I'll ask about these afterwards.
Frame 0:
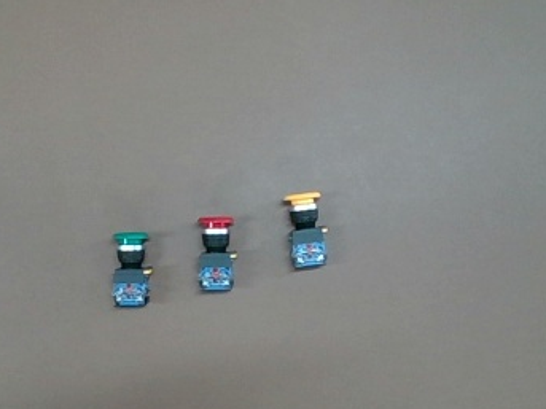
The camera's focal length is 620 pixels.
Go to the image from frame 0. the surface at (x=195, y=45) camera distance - 69 centimeters
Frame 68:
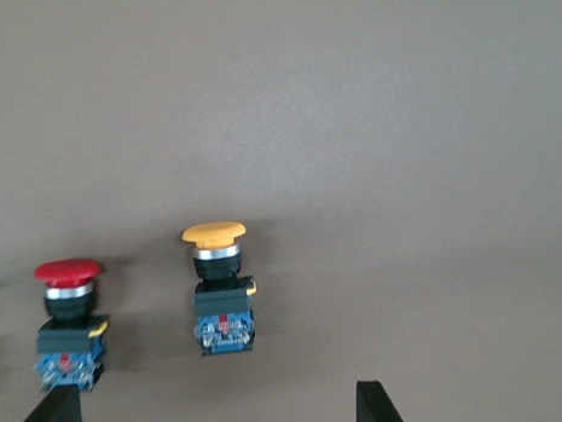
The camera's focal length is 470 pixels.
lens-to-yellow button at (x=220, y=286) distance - 29 centimeters
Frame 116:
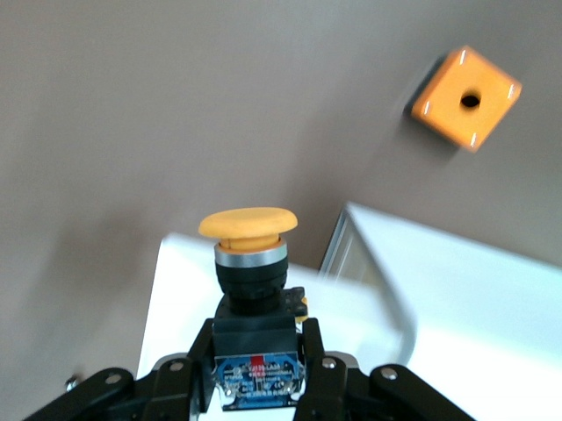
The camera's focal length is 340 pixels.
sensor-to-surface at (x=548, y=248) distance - 47 centimeters
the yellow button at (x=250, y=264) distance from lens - 13 centimeters
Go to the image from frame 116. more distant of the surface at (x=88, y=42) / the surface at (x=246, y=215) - the surface at (x=88, y=42)
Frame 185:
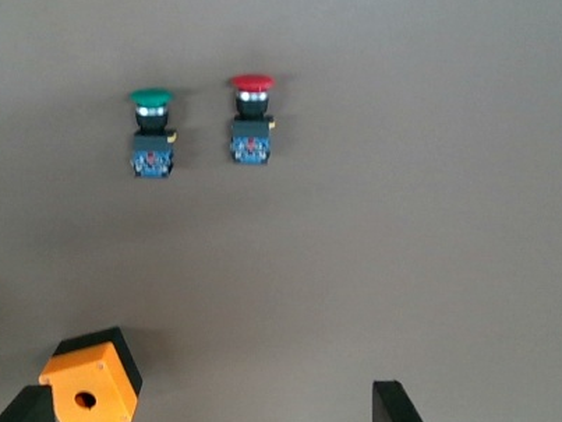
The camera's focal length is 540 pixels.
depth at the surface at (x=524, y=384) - 63 centimeters
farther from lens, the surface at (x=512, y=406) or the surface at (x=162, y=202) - the surface at (x=512, y=406)
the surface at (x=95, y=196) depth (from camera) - 53 centimeters
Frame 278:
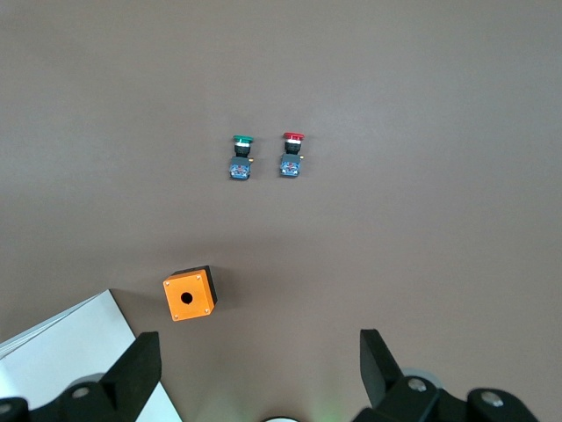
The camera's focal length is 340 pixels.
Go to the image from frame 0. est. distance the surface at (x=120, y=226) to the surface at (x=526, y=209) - 44 centimeters
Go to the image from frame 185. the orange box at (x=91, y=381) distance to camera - 53 centimeters
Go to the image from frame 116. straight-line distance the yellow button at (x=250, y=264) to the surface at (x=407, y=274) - 17 centimeters
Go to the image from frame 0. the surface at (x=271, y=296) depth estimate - 67 centimeters
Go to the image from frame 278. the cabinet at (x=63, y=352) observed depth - 50 centimeters
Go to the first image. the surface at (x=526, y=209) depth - 68 centimeters
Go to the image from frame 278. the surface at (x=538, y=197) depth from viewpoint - 64 centimeters
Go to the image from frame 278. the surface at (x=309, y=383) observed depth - 70 centimeters
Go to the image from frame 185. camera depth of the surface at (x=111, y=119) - 51 centimeters
